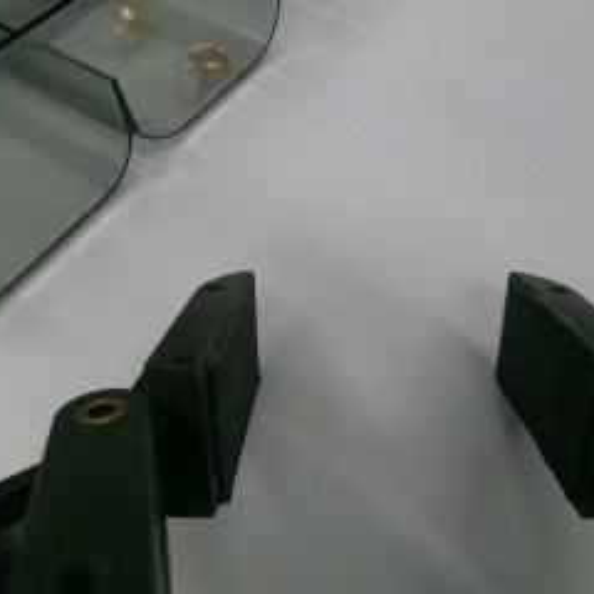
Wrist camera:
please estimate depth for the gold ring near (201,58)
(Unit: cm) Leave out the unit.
14.4
